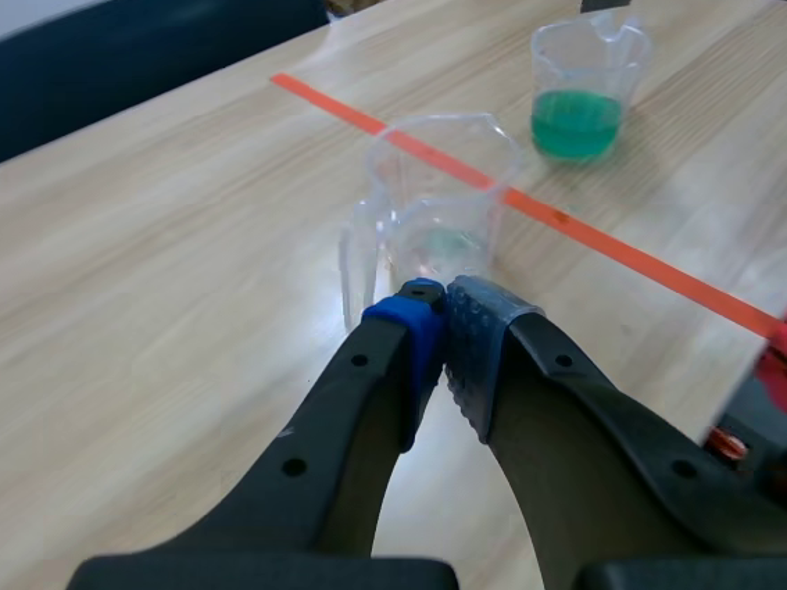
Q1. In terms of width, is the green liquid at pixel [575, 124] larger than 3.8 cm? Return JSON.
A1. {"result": true}

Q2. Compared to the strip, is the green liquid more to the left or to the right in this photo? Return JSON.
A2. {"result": "left"}

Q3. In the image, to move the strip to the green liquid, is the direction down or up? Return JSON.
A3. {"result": "up"}

